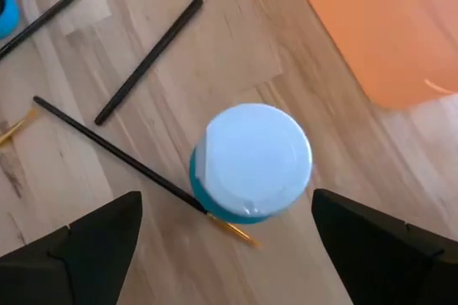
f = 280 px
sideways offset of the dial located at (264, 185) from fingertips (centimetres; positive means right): not visible
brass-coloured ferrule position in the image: (9, 131)
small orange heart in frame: false
